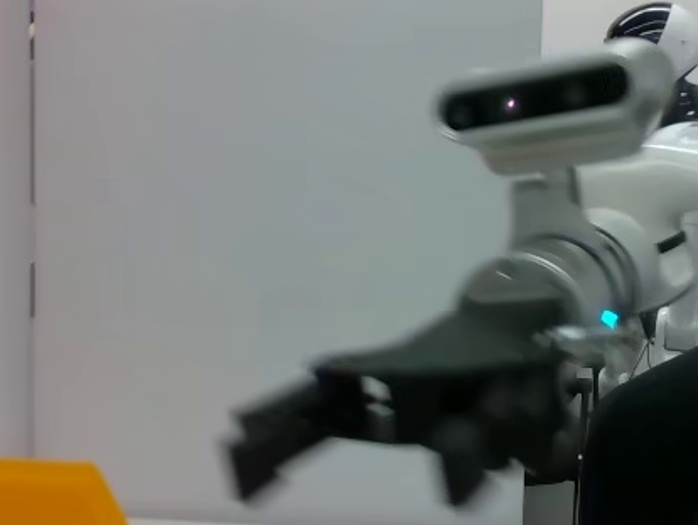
How far is the surface at 39,4 located from the surface at 204,41?
[A] 1.9 cm
[B] 3.7 cm
[C] 7.0 cm
[D] 13.5 cm
[D] 13.5 cm
How far does the surface at 348,205 sit from the surface at 536,39?
[A] 6.9 cm
[B] 11.4 cm
[C] 18.7 cm
[C] 18.7 cm
Camera-to-surface at 477,265 range?
[A] 19.3 cm
[B] 38.6 cm
[C] 77.2 cm
[D] 154.4 cm
[C] 77.2 cm
